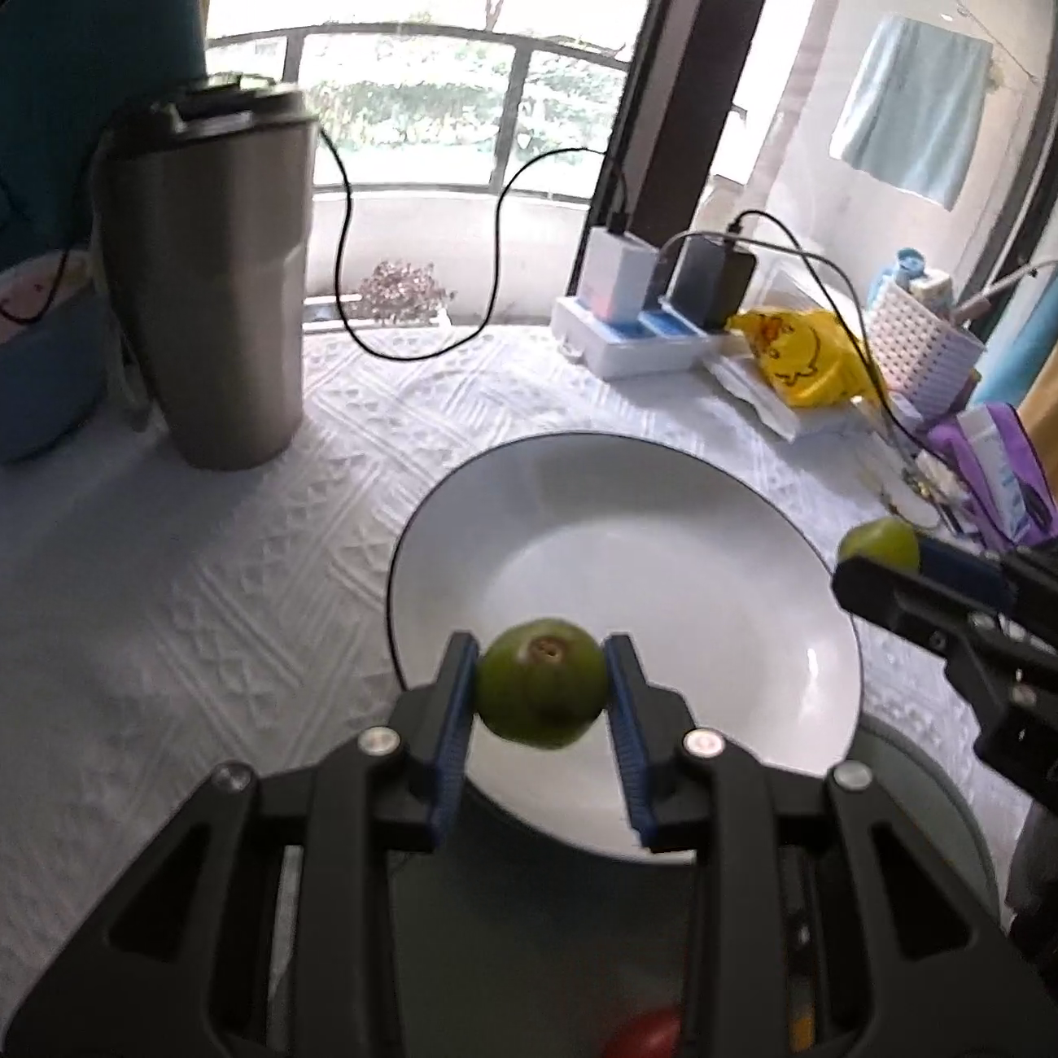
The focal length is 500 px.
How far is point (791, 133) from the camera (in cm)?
133.1
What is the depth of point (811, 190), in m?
1.445
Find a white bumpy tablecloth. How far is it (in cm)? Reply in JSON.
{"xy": [134, 611], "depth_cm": 14.3}
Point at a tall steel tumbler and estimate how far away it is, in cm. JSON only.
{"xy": [216, 286], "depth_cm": 13.6}
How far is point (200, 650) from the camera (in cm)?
14.3
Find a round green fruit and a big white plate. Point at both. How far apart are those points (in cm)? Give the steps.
Round green fruit: pixel (541, 694), depth ≈ 9.5 cm
Big white plate: pixel (704, 587), depth ≈ 20.2 cm
Gap in the image plane ≈ 7.1 cm
Depth gap = 20.2 − 9.5 = 10.7 cm
Distance = √(gap in the image plane² + depth gap²) = √(7.1² + 10.7²) = 12.8 cm
